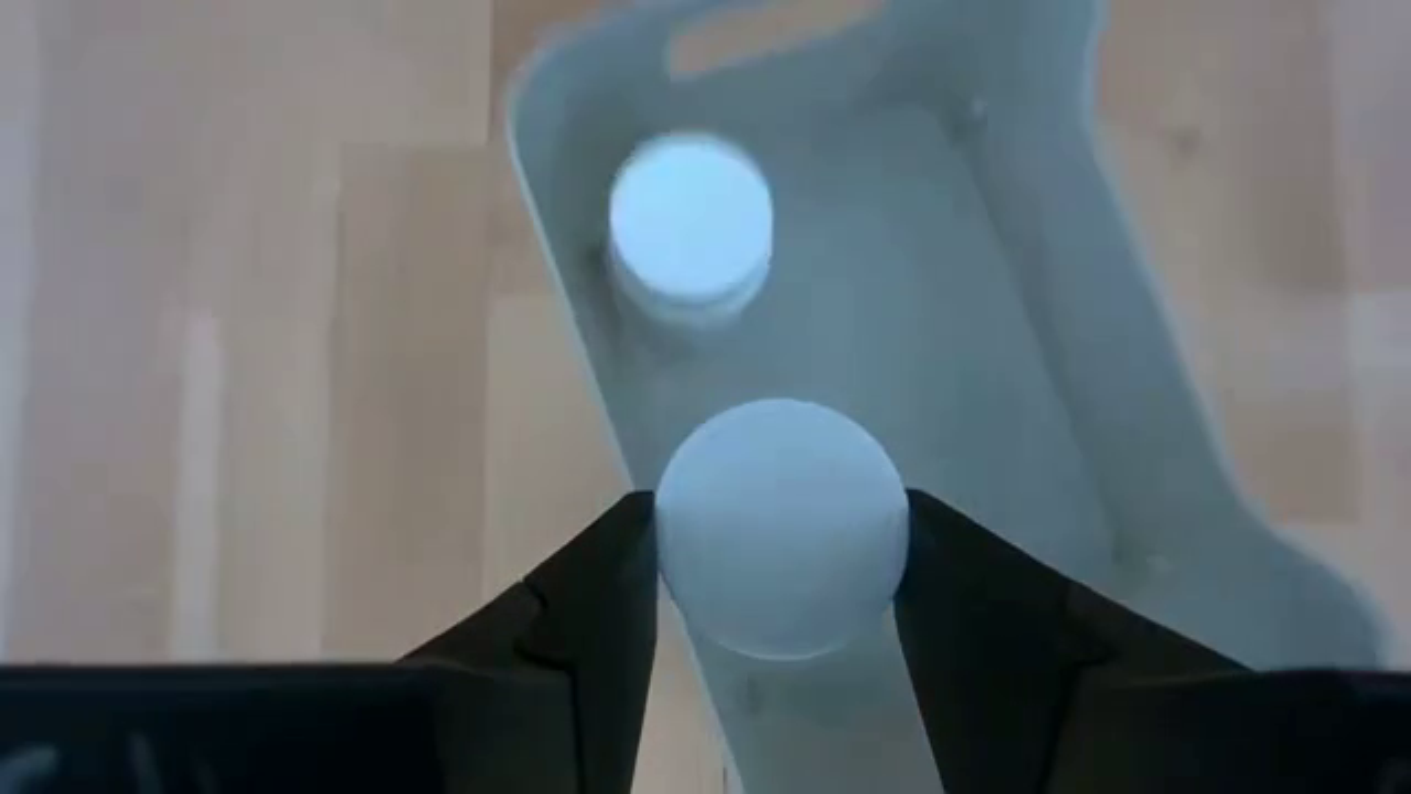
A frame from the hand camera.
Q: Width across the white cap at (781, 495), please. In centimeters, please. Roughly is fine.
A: 3 centimeters
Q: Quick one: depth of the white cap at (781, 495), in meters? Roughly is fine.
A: 0.09 meters
